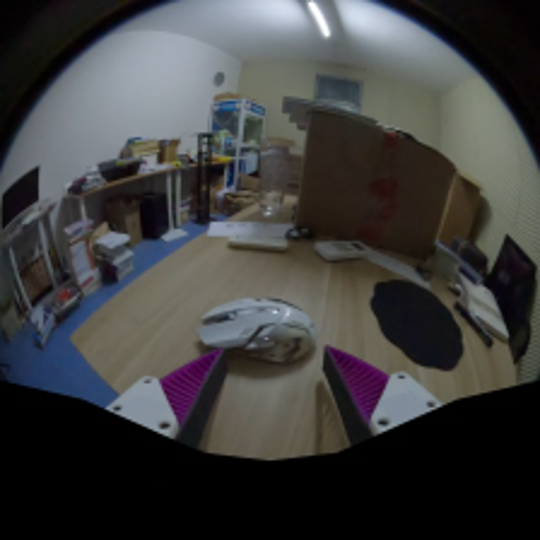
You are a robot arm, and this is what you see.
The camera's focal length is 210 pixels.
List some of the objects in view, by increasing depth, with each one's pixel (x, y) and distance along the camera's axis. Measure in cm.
1. white computer mouse: [278, 331]; 19.4 cm
2. black mouse pad: [408, 314]; 28.1 cm
3. white calculator: [329, 249]; 41.5 cm
4. large cardboard box: [365, 182]; 43.2 cm
5. stack of paper: [112, 244]; 122.9 cm
6. large cardboard box: [136, 148]; 158.4 cm
7. large cardboard box: [121, 213]; 161.9 cm
8. black computer tower: [153, 206]; 184.5 cm
9. large cardboard box: [167, 148]; 194.4 cm

